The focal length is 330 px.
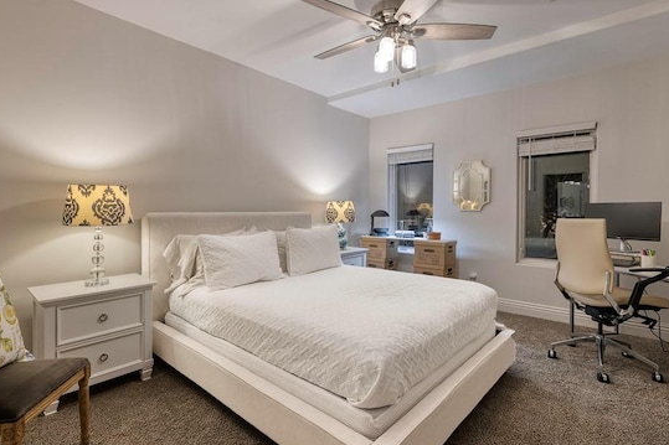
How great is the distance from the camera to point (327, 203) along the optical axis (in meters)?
4.62

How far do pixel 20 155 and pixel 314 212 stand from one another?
9.43ft

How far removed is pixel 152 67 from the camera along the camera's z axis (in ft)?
9.51

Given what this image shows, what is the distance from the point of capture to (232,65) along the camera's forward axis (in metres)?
3.45

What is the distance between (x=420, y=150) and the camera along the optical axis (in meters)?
4.78

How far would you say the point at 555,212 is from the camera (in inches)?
150

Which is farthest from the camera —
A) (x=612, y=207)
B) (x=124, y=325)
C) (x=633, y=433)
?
(x=612, y=207)

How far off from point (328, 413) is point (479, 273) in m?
3.35

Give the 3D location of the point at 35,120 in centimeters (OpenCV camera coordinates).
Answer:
(-209, -72, 236)

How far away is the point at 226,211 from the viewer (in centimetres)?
346

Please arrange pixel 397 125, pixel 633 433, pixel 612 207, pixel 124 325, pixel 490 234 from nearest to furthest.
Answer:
pixel 633 433 < pixel 124 325 < pixel 612 207 < pixel 490 234 < pixel 397 125

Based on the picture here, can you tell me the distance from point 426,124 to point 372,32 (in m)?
2.06

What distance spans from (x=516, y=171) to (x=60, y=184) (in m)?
4.46

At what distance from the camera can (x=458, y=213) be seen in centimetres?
441

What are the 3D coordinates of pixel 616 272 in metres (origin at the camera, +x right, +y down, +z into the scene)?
(2.36, 0.41, 2.69)

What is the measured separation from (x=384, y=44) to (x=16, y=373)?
2.63 m

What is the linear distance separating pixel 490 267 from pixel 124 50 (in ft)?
14.6

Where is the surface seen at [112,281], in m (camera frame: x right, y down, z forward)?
(-1.62, 0.43, 2.47)

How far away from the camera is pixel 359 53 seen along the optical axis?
10.6 ft

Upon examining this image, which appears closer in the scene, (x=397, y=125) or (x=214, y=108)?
(x=214, y=108)

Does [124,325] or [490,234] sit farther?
[490,234]

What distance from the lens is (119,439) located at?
1851 millimetres
